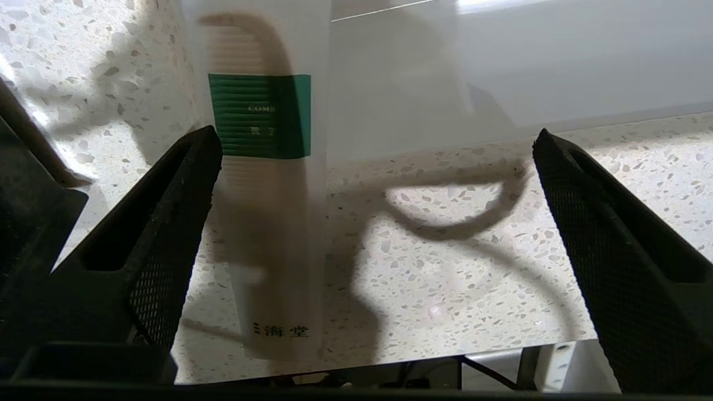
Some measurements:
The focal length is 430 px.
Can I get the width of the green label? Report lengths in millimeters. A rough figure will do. 29
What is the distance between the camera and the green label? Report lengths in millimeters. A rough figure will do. 130
